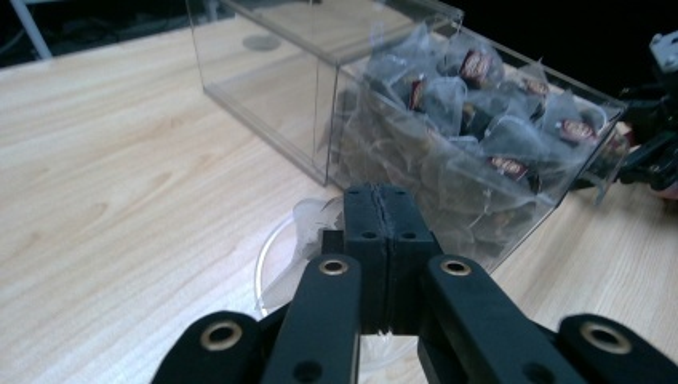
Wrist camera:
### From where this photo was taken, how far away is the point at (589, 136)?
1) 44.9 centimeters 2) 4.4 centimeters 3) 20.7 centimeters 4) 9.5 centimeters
3

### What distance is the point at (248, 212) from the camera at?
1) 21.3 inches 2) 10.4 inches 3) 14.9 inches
2

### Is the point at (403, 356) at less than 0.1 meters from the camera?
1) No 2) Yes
1

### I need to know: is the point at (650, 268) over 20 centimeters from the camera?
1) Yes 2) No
1

